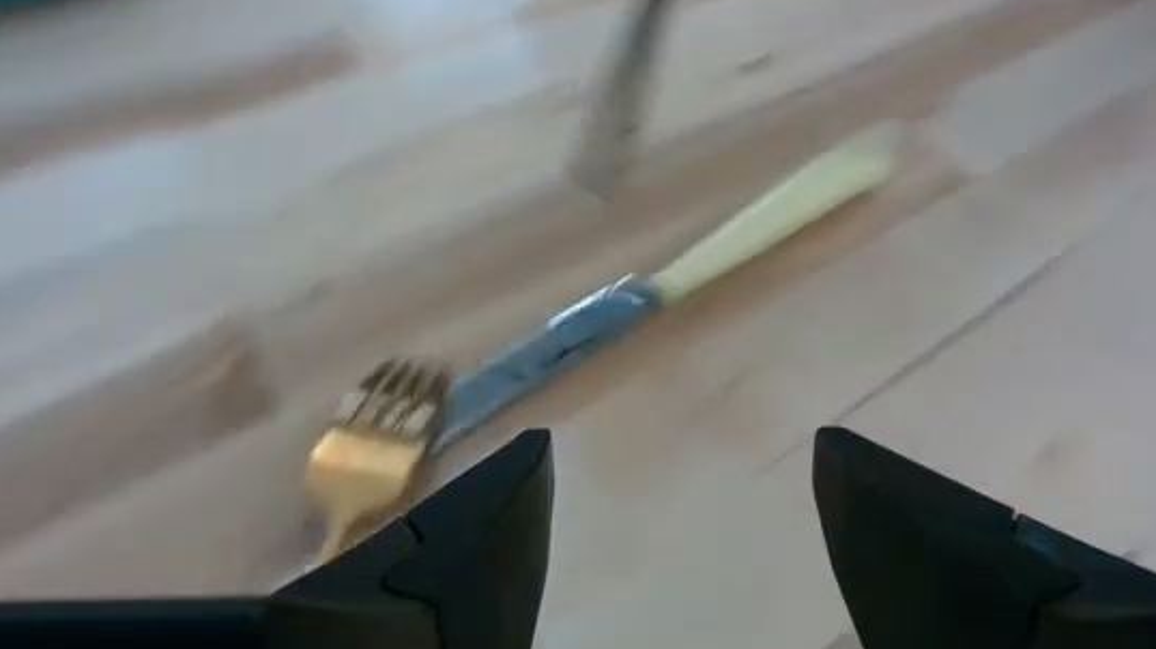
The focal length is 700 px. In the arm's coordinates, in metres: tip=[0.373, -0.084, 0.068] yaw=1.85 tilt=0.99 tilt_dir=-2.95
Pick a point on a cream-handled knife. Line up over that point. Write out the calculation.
Cream-handled knife: pixel (851, 168)
Spot straight below the gripper: (624, 600)
Gap right in the image ≈ 0.091 m
Gap up in the image ≈ 0.167 m
Image right, in the arm's axes = (cos(yaw), sin(yaw)) = (cos(1.85), sin(1.85)) = (-0.276, 0.961)
Image up, in the arm's axes = (-sin(yaw), cos(yaw)) = (-0.961, -0.276)
Move = gap right × image right + gap up × image up = 0.091 × (-0.276, 0.961) + 0.167 × (-0.961, -0.276) = (-0.186, 0.041) m
New position = tip + move = (0.373, -0.084) + (-0.186, 0.041) = (0.187, -0.043) m
Distance to move = √((-0.186)² + 0.041²) = 0.190 m
Lined up before moving (within 0.02 m)? 0.190 ≥ 0.02, so no
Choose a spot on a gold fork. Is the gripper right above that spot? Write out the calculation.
Gold fork: pixel (379, 439)
Spot straight below the gripper: (624, 600)
Gap right in the image ≈ -0.064 m
Gap up in the image ≈ 0.037 m
Image right, in the arm's axes = (cos(yaw), sin(yaw)) = (cos(1.85), sin(1.85)) = (-0.276, 0.961)
Image up, in the arm's axes = (-sin(yaw), cos(yaw)) = (-0.961, -0.276)
Move = gap right × image right + gap up × image up = -0.064 × (-0.276, 0.961) + 0.037 × (-0.961, -0.276) = (-0.018, -0.072) m
New position = tip + move = (0.373, -0.084) + (-0.018, -0.072) = (0.355, -0.156) m
Distance to move = √((-0.018)² + (-0.072)²) = 0.074 m
Lined up (within 0.02 m)? 0.074 ≥ 0.02, so no
